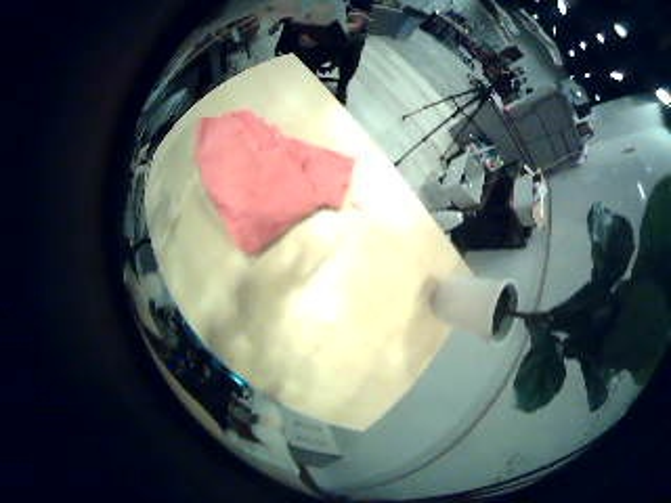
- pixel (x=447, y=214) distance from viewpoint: 117 centimetres.
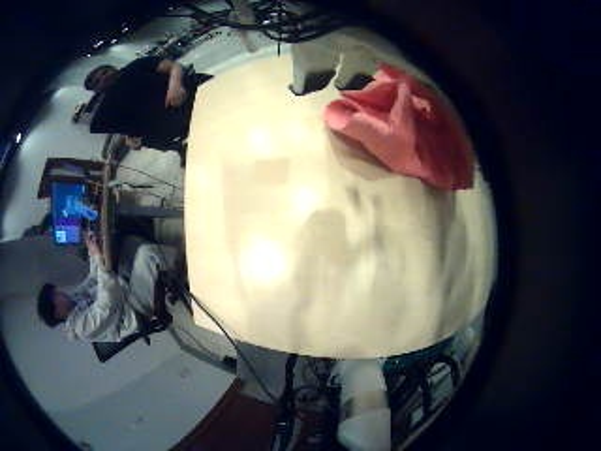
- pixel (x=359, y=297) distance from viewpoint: 18 centimetres.
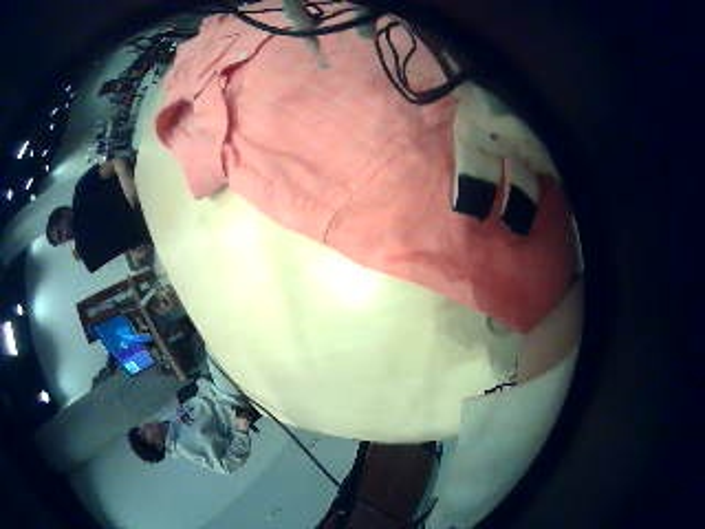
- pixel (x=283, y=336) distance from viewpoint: 17 centimetres.
